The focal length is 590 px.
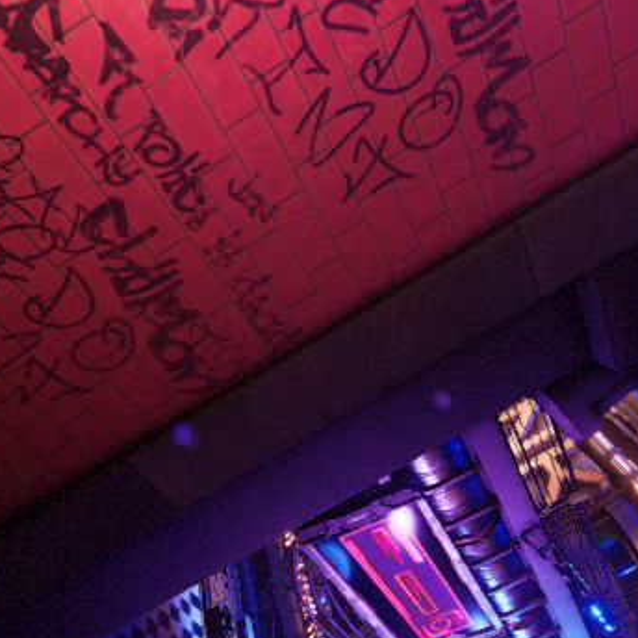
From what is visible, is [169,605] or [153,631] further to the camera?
[169,605]

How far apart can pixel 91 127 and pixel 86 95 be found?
0.30m

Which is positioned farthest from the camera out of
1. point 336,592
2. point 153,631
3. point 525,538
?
point 336,592

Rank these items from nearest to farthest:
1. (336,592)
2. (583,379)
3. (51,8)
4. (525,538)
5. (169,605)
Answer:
(51,8) < (583,379) < (525,538) < (169,605) < (336,592)

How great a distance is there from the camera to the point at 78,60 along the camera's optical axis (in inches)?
256

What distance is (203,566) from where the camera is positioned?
11.0 metres

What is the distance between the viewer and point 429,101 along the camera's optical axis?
748 centimetres

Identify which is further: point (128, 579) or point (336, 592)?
point (336, 592)

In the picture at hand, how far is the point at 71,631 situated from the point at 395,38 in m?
11.5

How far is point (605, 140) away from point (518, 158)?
48.9 inches

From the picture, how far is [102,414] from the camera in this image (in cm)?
818

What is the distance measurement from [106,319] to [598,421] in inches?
409

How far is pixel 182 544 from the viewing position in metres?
10.6

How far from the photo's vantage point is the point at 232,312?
800cm

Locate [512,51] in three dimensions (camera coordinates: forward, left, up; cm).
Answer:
(747, -227, 302)

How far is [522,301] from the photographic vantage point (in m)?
8.60

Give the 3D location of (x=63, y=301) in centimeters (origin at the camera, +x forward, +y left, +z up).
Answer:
(744, 310, 14)

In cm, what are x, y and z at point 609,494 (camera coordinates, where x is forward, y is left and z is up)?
(2863, -1472, -898)

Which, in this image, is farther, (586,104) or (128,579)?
(128,579)

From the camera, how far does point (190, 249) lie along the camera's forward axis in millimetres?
7538

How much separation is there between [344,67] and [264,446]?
499cm

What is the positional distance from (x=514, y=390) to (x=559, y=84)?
5245mm

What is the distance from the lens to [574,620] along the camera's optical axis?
17.0m
